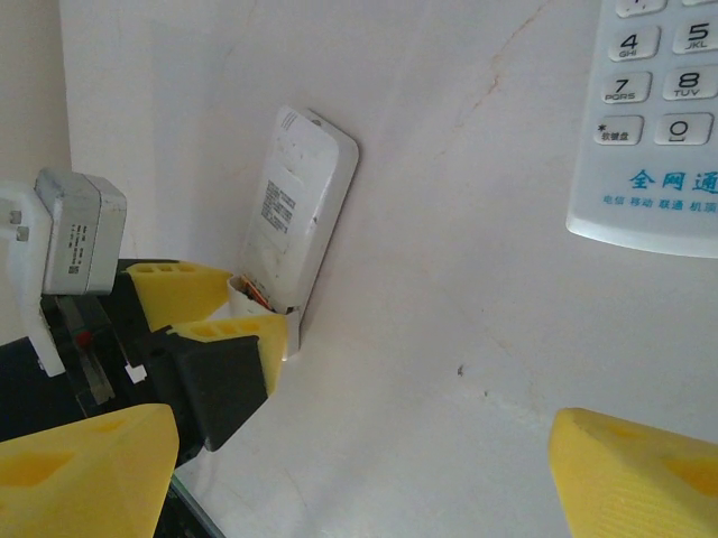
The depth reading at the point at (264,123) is 257 millimetres.
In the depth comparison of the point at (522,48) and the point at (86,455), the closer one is the point at (86,455).
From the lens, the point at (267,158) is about 231 millimetres away.
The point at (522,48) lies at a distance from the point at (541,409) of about 128 millimetres.
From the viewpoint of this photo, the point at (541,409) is 161 millimetres away.
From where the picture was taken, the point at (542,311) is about 157 millimetres away.
